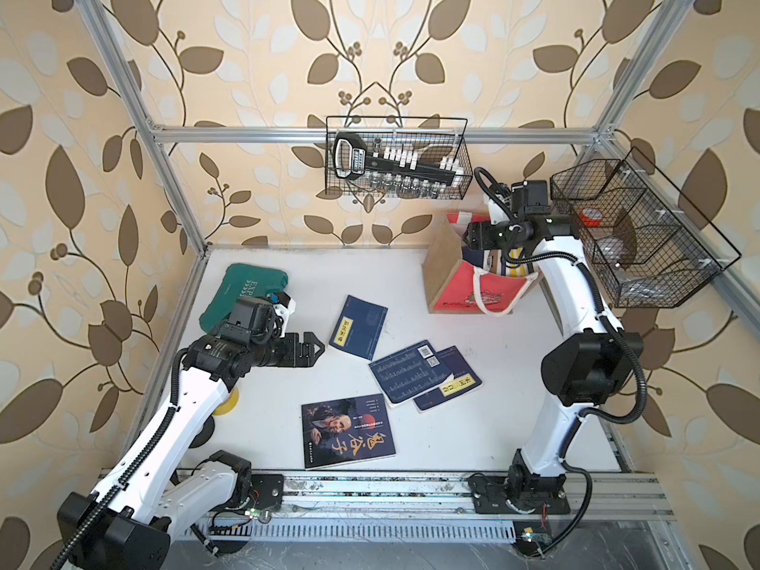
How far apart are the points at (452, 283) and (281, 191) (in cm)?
58.1
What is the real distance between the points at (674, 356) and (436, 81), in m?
0.803
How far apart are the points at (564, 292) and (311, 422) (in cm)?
60.6
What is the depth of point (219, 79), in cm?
84.3
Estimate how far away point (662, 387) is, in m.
0.765
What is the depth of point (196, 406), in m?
0.464
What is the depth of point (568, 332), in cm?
52.7
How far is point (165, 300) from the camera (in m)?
1.049
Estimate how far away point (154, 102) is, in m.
0.891
